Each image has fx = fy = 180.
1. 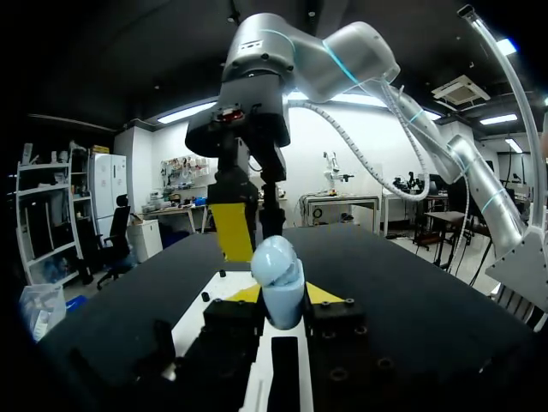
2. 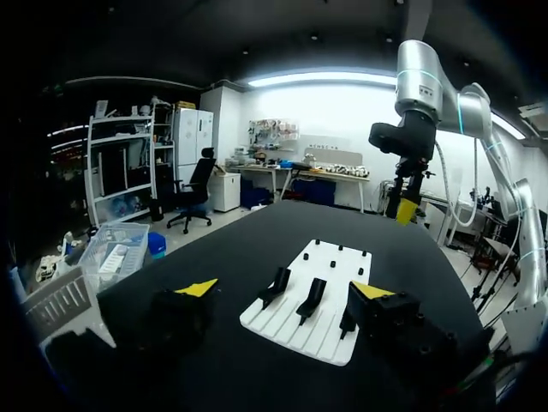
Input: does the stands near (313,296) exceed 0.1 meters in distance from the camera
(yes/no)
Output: Yes.
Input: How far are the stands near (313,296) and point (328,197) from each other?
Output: Estimated: 2.86 meters.
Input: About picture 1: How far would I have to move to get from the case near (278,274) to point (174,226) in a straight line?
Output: Close to 3.60 meters.
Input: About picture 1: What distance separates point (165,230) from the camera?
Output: Looks like 2.79 meters.
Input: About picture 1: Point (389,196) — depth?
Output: Somewhere near 2.52 meters.
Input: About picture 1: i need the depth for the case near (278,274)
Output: I'd say 0.09 meters.
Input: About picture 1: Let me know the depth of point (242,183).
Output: Somewhere near 0.10 meters.
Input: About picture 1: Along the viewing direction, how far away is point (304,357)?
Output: Maybe 0.13 meters.
